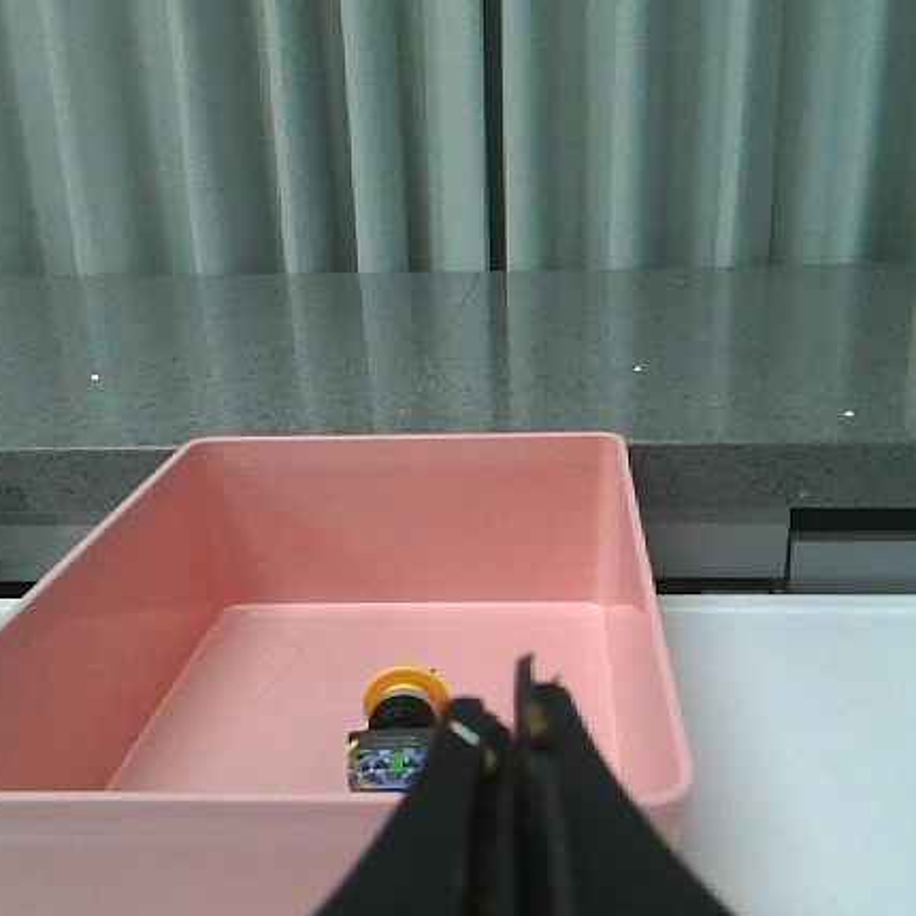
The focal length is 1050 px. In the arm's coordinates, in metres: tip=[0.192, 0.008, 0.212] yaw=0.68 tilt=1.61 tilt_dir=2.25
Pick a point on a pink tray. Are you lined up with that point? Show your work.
Pink tray: at (109, 810)
Spot straight below the gripper: below the image
Error right in the image ≈ -0.112 m
Error up in the image ≈ 0.141 m
Image right, in the arm's axes = (cos(yaw), sin(yaw)) = (cos(0.68), sin(0.68)) = (0.778, 0.629)
Image up, in the arm's axes = (-sin(yaw), cos(yaw)) = (-0.629, 0.778)
Move = error right × image right + error up × image up = -0.112 × (0.778, 0.629) + 0.141 × (-0.629, 0.778) = (-0.176, 0.039) m
Goal = tip + move = (0.192, 0.008) + (-0.176, 0.039) = (0.016, 0.047) m
Distance to move = √((-0.176)² + 0.039²) = 0.180 m
Lined up (within 0.02 m)? 0.180 ≥ 0.02, so no
